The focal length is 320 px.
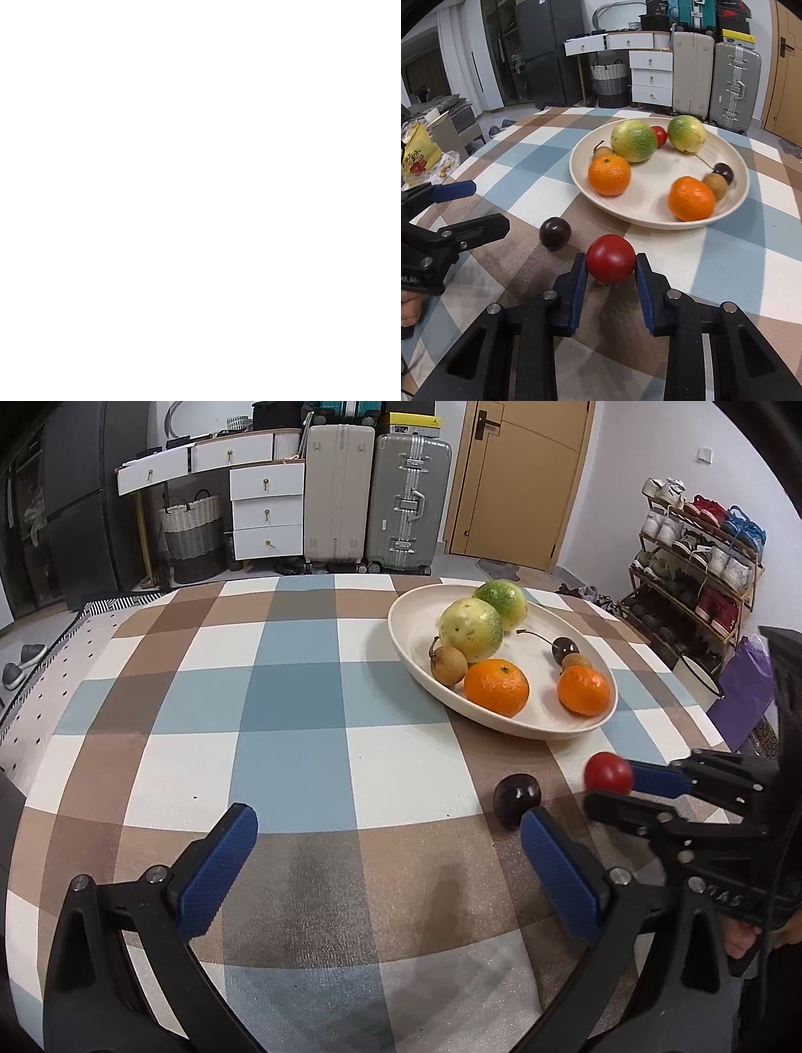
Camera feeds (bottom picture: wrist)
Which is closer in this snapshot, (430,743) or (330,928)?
(330,928)

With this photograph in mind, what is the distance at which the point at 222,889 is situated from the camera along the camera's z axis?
0.075 metres

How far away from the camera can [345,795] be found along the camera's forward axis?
17.9cm

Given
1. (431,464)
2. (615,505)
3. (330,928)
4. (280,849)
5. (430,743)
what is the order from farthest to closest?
(615,505)
(431,464)
(430,743)
(280,849)
(330,928)

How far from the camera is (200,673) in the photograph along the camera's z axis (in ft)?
0.748

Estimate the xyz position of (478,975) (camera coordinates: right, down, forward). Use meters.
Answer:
(0.040, 0.123, 0.117)

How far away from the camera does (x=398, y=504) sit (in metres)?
1.418

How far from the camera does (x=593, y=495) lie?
1.900m

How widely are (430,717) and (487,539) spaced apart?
2709 mm

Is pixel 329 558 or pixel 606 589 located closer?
pixel 329 558

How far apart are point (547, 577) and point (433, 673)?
9.295 feet

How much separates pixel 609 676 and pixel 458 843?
0.751 feet

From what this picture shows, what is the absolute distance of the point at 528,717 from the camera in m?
0.243

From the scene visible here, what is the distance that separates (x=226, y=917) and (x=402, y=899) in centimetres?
9.0

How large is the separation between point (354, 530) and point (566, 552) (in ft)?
7.456

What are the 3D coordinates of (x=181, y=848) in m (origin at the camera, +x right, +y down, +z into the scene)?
(-0.120, 0.069, 0.136)

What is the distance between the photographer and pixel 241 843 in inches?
3.63

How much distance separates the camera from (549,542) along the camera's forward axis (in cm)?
241.4

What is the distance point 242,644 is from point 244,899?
223 mm

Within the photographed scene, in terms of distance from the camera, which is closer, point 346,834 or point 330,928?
point 330,928

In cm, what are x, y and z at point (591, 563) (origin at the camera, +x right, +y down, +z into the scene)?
(173.2, -144.4, 219.0)

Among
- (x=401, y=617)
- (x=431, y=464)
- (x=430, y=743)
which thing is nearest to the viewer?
(x=430, y=743)

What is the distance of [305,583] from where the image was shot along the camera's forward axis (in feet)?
1.179
